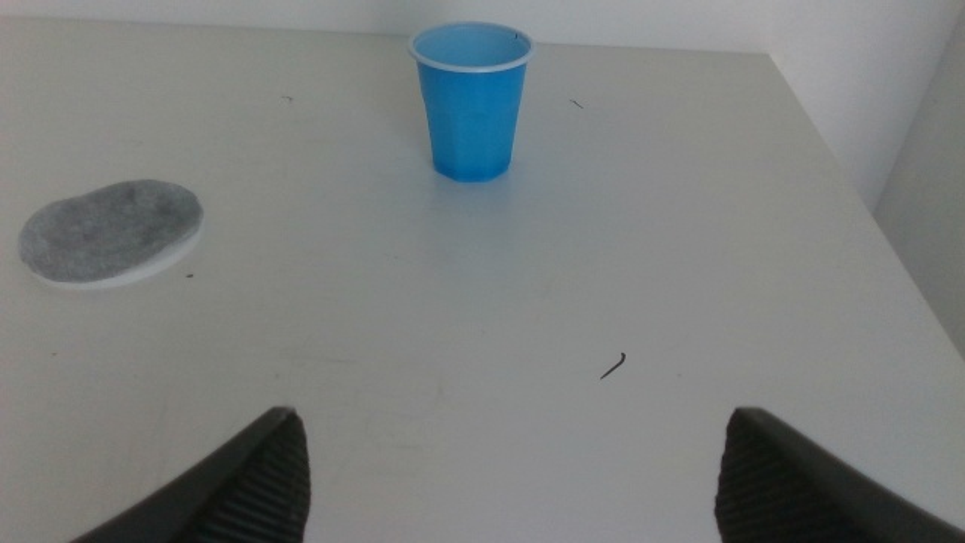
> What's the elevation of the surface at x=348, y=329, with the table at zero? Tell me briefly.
Relative to the table, the height of the surface at x=348, y=329 is 0 millimetres.
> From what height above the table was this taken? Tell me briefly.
The camera is 232 millimetres above the table.
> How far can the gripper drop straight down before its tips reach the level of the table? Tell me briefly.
The fingertips are 132 millimetres off the table.
